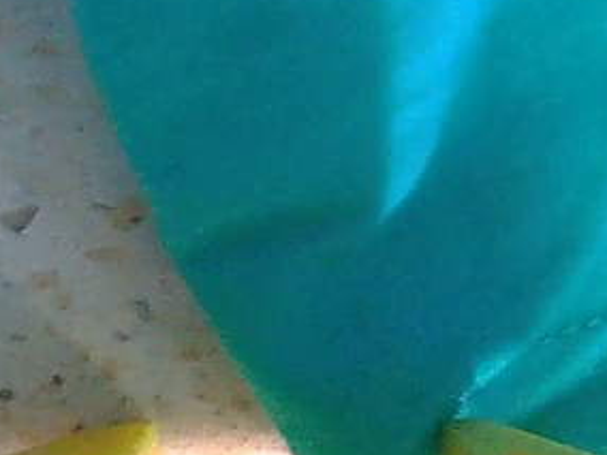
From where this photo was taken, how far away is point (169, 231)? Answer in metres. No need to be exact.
0.08 metres
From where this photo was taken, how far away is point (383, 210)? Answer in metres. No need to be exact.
0.08 metres
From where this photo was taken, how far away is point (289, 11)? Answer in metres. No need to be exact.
0.07 metres
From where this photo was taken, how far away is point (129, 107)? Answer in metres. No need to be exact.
0.07 metres
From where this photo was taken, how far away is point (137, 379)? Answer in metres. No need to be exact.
0.09 metres
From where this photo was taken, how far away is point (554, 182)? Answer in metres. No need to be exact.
0.08 metres
